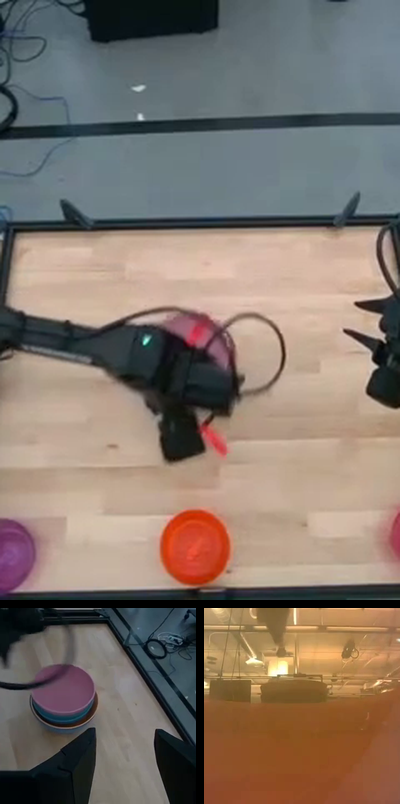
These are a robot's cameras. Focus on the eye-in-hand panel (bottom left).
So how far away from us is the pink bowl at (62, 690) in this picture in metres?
0.459 meters.
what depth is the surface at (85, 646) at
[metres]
0.693 meters.
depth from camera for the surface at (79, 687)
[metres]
0.462 meters.
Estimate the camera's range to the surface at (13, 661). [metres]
0.573 meters.
